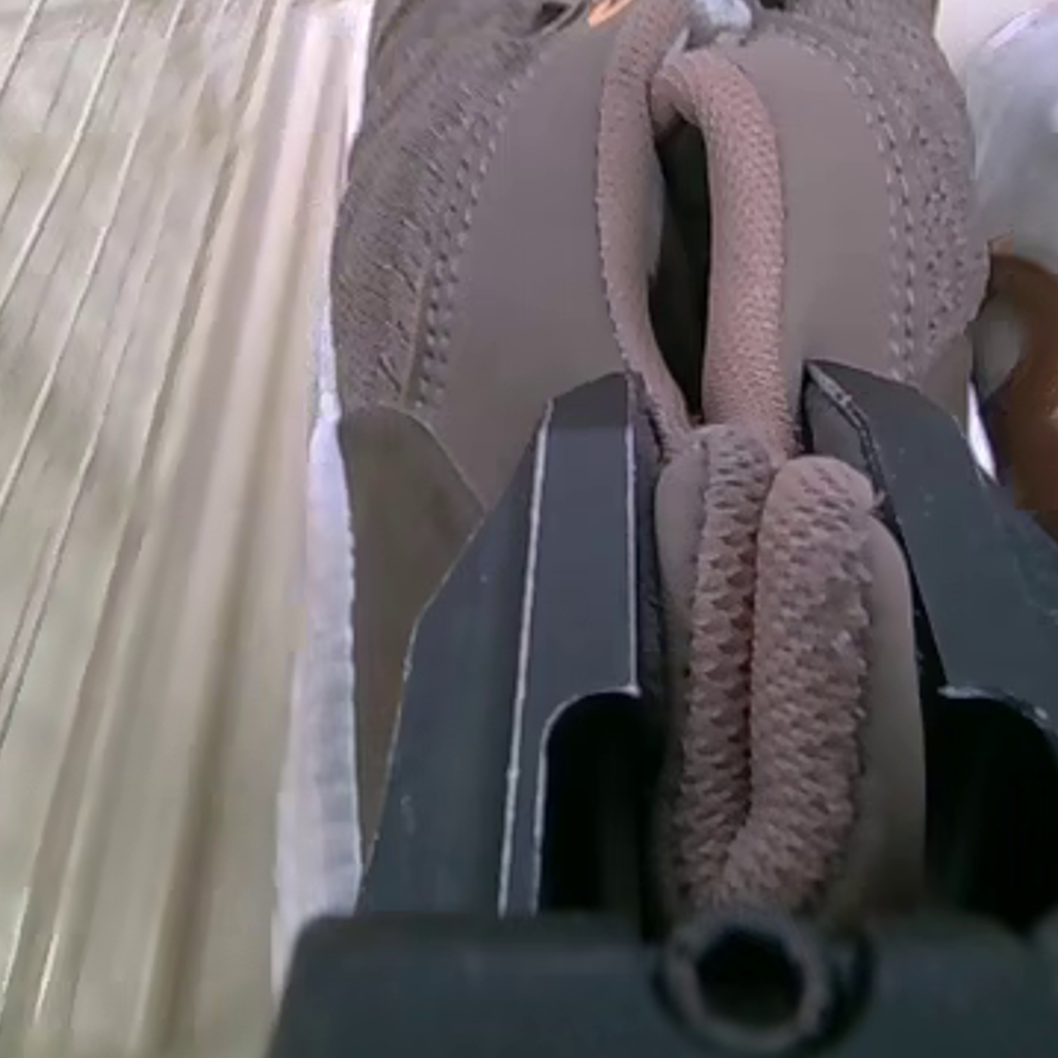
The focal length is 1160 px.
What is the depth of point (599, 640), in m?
0.06
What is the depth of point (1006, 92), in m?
0.17
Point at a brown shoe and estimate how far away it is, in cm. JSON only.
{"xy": [664, 145], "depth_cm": 10.8}
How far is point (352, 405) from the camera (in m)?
0.11
